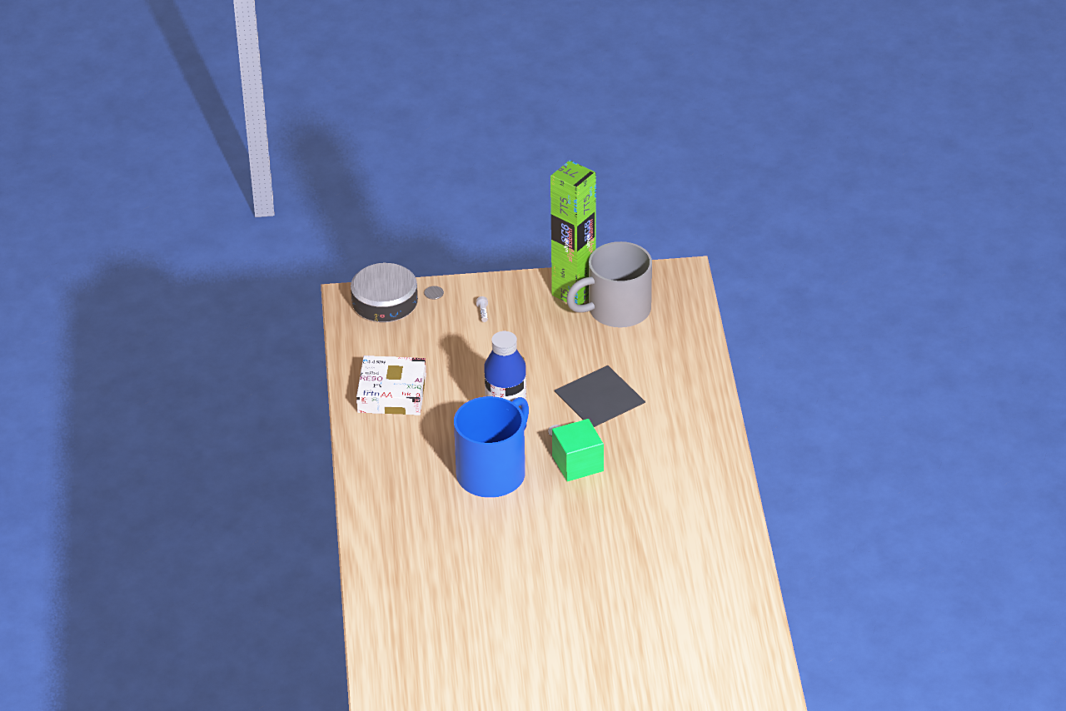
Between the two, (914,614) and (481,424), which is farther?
(914,614)

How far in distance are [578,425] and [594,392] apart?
0.390 feet

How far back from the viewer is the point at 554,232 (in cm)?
371.1

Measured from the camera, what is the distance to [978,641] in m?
4.51

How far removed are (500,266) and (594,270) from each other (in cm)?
148.9

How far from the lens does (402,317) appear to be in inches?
147.68

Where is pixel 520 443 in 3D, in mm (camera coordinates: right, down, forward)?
(-14, 104, 3486)

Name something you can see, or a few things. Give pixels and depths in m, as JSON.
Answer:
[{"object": "coin", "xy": [434, 292], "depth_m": 3.791}, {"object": "mug", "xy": [490, 445], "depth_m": 3.456}]

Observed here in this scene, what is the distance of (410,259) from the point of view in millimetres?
5205

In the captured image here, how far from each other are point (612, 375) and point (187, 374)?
148.8 centimetres

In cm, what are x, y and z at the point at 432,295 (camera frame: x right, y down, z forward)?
(-13.0, -7.7, 378.6)

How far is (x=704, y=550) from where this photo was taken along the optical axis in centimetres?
344.3

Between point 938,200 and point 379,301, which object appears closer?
point 379,301

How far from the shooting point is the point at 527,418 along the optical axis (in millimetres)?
3561

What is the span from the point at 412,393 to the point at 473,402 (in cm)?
12.4

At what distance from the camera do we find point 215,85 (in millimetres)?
5595

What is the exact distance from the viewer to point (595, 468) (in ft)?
11.59

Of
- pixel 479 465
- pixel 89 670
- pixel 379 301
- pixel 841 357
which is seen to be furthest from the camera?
pixel 841 357
